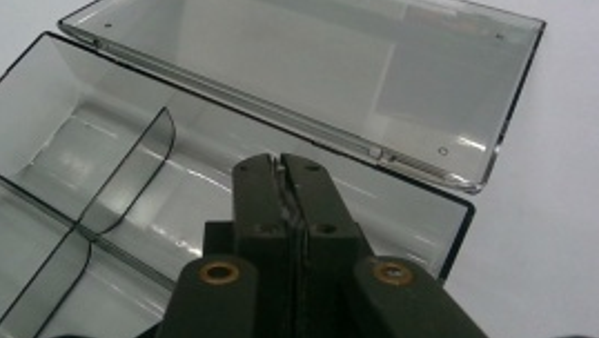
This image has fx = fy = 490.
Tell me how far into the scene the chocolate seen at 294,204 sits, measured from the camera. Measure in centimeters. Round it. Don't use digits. chocolate not found
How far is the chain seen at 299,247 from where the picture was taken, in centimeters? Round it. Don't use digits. not in frame
